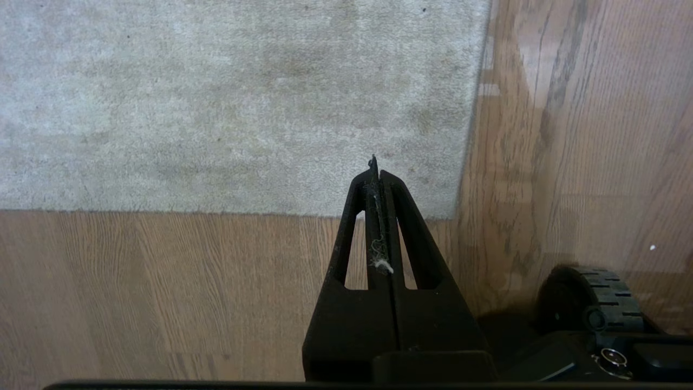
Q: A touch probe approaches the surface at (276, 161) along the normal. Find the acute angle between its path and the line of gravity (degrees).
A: 1 deg
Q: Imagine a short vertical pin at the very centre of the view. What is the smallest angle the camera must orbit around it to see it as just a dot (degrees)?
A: 20 deg
